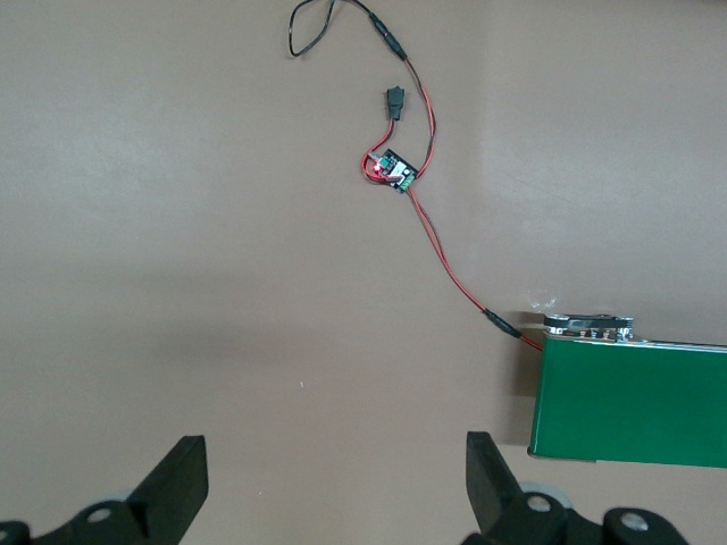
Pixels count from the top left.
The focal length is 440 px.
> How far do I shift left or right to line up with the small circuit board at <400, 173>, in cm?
Right by 5 centimetres.
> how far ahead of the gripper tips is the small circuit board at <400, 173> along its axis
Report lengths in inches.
16 inches.
